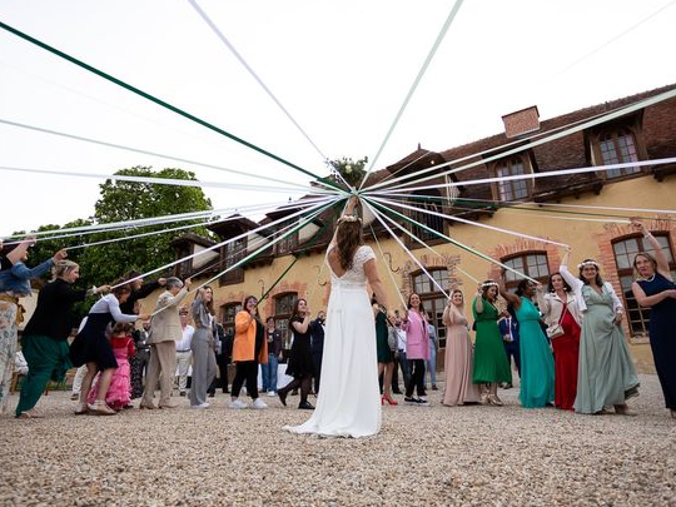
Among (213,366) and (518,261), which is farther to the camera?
(518,261)

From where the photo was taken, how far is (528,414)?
4716mm

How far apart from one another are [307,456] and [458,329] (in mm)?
4366

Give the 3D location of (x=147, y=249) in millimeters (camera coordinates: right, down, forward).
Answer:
(-10219, -179, 21822)

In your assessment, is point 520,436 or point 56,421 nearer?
point 520,436

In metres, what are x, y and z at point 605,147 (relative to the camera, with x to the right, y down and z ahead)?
(7.83, -3.10, 12.08)

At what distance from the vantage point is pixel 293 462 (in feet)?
7.99

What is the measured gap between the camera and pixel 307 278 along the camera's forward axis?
1593cm

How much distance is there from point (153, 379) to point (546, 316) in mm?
5850

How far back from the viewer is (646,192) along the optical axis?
35.6ft

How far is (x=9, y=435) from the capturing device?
10.6ft

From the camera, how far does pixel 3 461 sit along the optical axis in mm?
2365

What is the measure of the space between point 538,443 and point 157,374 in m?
5.28

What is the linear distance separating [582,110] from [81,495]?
17.9 metres

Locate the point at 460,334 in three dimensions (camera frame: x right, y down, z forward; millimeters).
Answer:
(1912, 1283, 6380)

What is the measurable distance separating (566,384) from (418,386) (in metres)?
2.50

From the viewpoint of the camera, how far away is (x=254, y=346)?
242 inches

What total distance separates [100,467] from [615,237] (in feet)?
41.5

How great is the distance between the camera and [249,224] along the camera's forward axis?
1922cm

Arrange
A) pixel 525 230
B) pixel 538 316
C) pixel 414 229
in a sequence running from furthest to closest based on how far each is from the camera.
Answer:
pixel 414 229
pixel 525 230
pixel 538 316

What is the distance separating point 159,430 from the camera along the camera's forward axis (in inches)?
142

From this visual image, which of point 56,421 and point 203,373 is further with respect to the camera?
point 203,373

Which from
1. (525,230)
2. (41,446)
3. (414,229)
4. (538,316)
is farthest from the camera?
(414,229)
